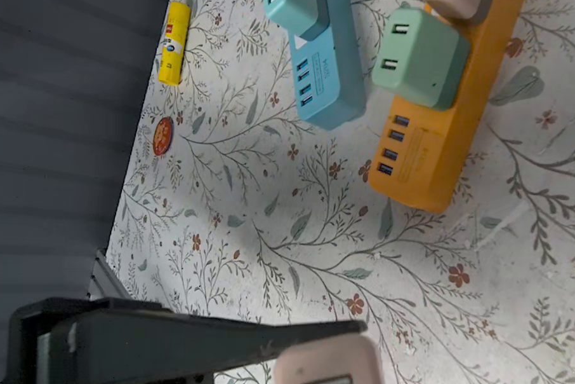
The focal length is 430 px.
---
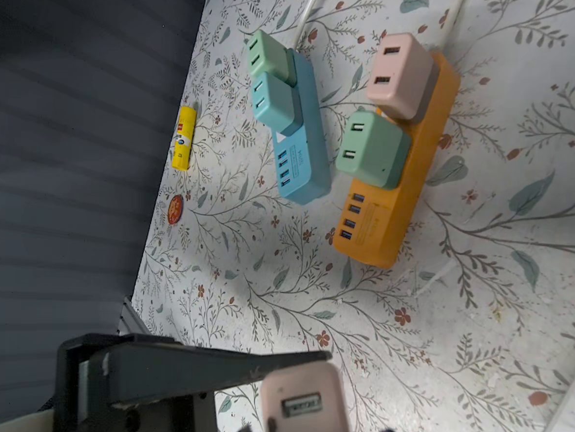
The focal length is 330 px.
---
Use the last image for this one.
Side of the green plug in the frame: right.
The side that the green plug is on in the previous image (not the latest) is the right.
